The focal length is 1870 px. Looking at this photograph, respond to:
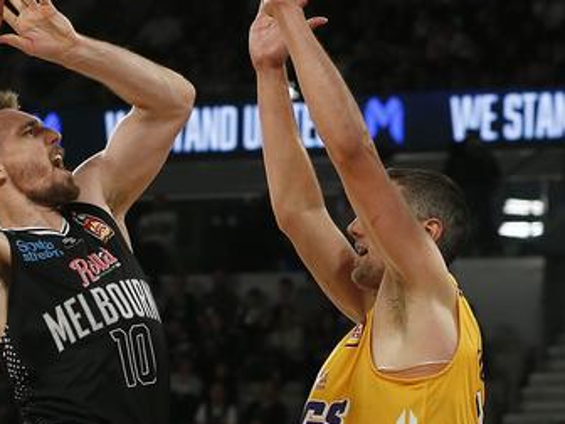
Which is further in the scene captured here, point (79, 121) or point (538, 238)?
point (79, 121)

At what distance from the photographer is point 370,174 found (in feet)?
16.5

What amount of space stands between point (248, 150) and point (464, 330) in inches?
516

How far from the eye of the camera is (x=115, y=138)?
20.1 feet

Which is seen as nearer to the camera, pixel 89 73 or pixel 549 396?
pixel 89 73

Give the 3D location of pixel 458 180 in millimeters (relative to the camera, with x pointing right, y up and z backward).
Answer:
(1481, 262, -15744)

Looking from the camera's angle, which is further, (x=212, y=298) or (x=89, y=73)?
(x=212, y=298)

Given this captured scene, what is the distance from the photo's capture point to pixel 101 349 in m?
5.39

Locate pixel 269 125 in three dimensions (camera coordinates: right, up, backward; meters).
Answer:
(-0.04, 0.27, -5.75)

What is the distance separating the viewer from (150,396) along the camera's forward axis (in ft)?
18.0

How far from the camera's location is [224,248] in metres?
17.0

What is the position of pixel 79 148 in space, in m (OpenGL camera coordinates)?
(-1.98, 0.62, -18.17)

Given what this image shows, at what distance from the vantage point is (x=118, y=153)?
6.05 m

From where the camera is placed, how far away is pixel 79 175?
598cm

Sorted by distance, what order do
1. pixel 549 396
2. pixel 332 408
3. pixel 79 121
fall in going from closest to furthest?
pixel 332 408 → pixel 549 396 → pixel 79 121

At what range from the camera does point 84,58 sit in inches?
229

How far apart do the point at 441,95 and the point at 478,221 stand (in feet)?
8.38

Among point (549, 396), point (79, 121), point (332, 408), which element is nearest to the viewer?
point (332, 408)

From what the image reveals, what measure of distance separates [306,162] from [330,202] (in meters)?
9.90

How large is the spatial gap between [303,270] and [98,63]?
10.9 meters

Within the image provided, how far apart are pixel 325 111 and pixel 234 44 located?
15.6 m

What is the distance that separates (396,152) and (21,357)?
1218cm

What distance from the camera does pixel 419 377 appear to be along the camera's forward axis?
16.8 feet
